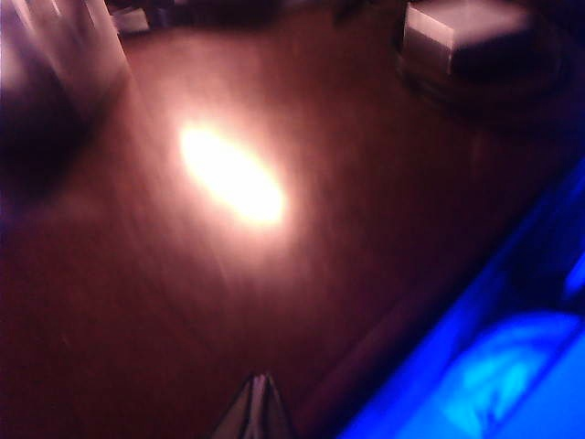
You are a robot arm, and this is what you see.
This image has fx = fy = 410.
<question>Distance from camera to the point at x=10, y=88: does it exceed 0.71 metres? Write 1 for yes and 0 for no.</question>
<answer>0</answer>
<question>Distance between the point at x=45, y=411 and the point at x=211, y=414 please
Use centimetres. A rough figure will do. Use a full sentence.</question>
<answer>The distance from the point at x=45, y=411 to the point at x=211, y=414 is 7 centimetres.</answer>
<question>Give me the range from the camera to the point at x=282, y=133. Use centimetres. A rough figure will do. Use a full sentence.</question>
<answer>Measured from the camera, the point at x=282, y=133 is 30 centimetres away.</answer>
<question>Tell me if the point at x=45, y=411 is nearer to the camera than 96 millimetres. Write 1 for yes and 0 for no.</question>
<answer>0</answer>
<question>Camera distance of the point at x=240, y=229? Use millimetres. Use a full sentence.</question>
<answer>The point at x=240, y=229 is at a depth of 238 millimetres.</answer>
